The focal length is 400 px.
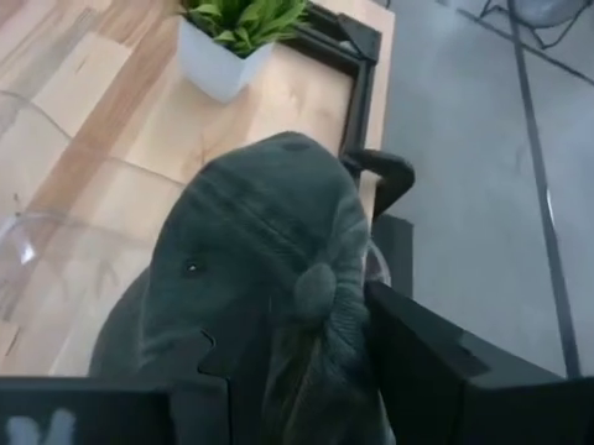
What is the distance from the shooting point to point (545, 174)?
2069mm

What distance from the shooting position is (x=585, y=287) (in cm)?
179.3

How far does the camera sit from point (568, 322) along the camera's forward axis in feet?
5.424

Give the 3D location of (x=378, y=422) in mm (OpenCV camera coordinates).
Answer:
(18, 45, 91)

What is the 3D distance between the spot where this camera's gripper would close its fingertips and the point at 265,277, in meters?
0.015

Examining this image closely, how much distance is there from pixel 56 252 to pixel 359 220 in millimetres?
247

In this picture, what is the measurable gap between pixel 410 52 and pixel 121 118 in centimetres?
212.2

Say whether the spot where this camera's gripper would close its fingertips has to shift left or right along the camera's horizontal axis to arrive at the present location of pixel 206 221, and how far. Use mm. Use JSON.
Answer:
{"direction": "left", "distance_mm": 34}

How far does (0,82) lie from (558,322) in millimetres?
1914

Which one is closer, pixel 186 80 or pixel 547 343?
pixel 186 80

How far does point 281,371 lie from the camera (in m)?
0.093

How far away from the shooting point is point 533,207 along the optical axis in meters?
1.918

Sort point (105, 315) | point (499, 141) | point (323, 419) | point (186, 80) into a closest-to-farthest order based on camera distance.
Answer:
point (323, 419), point (105, 315), point (186, 80), point (499, 141)

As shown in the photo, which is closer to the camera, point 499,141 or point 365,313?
point 365,313

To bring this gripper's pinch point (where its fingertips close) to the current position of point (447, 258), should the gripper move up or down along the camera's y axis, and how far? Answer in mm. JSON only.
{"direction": "down", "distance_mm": 122}

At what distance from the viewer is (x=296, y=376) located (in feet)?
0.301

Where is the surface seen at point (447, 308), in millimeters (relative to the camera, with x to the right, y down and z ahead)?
(540, 310, 1464)

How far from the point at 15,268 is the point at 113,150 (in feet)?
0.388

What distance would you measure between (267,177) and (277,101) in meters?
0.319

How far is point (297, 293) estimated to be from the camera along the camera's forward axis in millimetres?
100

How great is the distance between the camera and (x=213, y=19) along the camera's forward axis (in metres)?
0.304

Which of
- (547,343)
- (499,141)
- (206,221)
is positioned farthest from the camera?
(499,141)

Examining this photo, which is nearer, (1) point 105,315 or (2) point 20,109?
(1) point 105,315

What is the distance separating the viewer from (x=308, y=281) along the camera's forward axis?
9.8 cm

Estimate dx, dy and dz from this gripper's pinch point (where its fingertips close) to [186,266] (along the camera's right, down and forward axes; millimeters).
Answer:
(-40, -5, 13)

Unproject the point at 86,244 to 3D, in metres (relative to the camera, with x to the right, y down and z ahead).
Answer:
(-0.153, 0.016, 0.282)

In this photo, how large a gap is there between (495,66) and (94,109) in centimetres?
260.3
